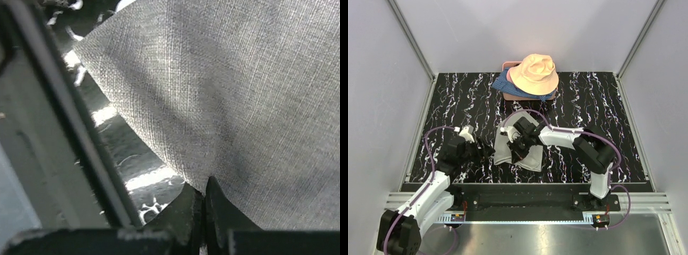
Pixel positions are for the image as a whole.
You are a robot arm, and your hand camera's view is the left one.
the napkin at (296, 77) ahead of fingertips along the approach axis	19 mm
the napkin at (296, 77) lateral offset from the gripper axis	right: 41 mm
